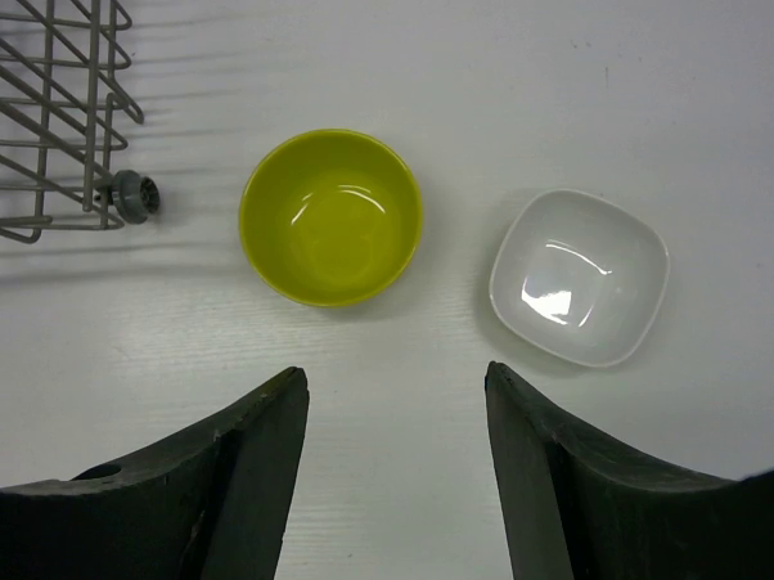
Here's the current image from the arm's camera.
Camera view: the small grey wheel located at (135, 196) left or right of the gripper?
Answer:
left
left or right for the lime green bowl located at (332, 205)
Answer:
left
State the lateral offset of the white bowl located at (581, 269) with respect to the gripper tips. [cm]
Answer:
12.1 to the right
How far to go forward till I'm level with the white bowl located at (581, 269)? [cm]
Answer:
16.4
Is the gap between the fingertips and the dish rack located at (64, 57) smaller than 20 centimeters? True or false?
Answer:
false
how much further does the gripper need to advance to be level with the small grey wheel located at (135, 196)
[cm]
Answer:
18.7
